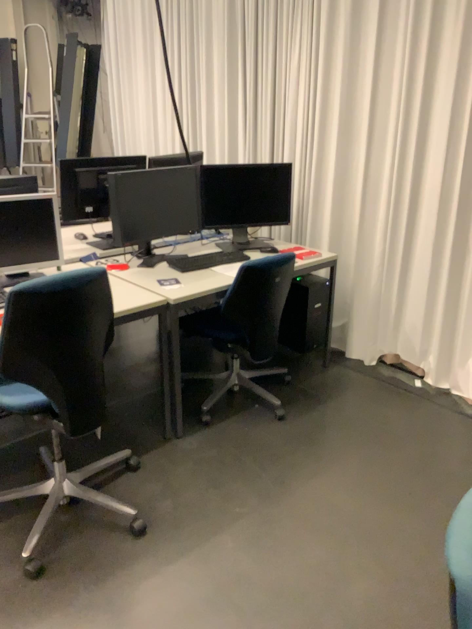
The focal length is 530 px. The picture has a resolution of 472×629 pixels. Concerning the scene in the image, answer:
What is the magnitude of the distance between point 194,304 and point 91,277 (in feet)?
2.86

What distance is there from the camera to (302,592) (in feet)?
5.73

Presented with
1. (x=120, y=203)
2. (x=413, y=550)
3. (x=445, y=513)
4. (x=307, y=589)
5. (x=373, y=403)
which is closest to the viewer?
(x=307, y=589)

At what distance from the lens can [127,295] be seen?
2.33 meters

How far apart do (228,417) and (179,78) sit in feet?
8.96

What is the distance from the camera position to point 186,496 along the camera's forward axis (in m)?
2.18

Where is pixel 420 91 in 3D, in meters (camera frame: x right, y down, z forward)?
(0.95, -1.11, 2.69)

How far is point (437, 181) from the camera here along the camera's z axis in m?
2.71

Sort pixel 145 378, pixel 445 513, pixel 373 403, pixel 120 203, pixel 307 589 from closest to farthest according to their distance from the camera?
pixel 307 589, pixel 445 513, pixel 120 203, pixel 373 403, pixel 145 378

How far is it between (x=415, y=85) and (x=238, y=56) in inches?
54.6

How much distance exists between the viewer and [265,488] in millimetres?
2232

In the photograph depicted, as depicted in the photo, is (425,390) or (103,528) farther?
(425,390)

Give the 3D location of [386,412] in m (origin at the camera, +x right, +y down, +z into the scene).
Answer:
(0.81, 0.56, 2.82)

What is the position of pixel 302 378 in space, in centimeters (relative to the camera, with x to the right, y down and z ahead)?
(40, 43, 317)

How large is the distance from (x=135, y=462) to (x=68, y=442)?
324 millimetres

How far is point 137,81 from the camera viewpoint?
4.65 metres

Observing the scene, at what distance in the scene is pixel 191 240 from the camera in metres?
3.20

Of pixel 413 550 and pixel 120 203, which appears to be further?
pixel 120 203

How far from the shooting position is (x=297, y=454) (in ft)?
8.08

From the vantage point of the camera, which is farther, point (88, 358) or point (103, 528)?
point (103, 528)

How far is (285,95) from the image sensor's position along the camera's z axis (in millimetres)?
3291

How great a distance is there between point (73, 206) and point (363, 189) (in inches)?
66.8

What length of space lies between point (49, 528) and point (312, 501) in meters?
1.03
